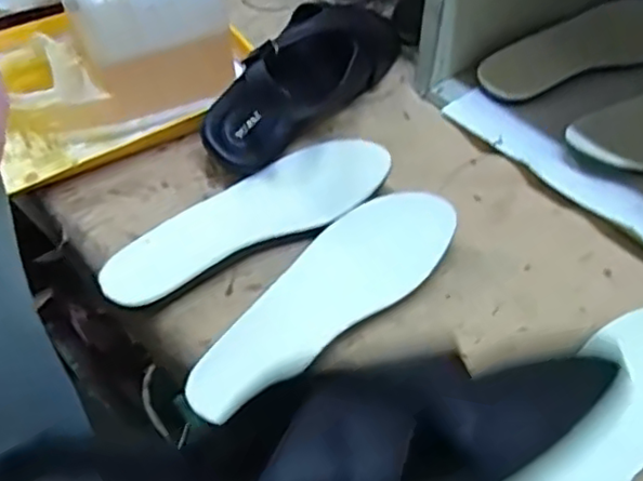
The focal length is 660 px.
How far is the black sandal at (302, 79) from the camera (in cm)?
58.5
